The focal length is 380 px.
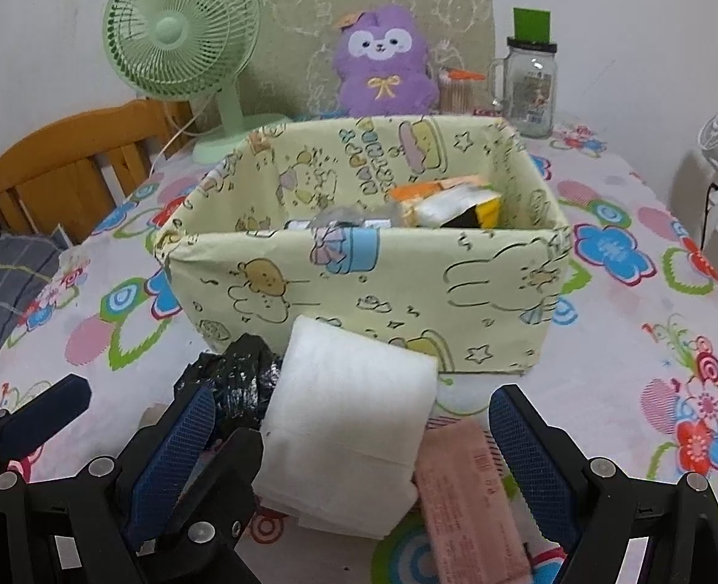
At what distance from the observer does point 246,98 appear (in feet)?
1.962

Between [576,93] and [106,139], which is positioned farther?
[106,139]

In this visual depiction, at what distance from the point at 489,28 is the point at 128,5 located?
0.532 meters

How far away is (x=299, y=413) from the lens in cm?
15.3

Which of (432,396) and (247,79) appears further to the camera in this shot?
(247,79)

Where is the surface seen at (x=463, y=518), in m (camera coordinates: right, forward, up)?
(0.047, 0.141, -0.101)

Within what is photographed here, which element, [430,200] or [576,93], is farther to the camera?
[576,93]

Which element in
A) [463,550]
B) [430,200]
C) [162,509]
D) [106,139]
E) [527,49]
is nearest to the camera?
[162,509]

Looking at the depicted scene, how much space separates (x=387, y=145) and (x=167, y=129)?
1.812 feet

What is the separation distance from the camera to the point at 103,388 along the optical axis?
8.68 inches

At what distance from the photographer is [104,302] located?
0.292m

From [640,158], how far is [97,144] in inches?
45.05

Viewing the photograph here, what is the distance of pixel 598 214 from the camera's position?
309mm

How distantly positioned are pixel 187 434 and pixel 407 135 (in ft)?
0.790

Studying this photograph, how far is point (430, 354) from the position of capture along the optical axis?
19.1cm

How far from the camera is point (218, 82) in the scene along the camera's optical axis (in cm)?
41.0

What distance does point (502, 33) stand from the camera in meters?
0.473

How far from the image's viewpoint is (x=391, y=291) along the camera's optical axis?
6.40 inches

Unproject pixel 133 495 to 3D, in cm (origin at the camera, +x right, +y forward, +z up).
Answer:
(-4.7, 6.1, -4.3)

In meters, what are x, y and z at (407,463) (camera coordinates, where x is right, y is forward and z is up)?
(0.021, 0.146, -0.073)

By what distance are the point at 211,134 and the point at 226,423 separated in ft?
1.736

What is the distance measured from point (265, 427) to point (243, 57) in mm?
438

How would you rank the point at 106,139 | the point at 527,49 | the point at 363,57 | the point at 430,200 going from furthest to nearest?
the point at 106,139 > the point at 363,57 > the point at 527,49 > the point at 430,200
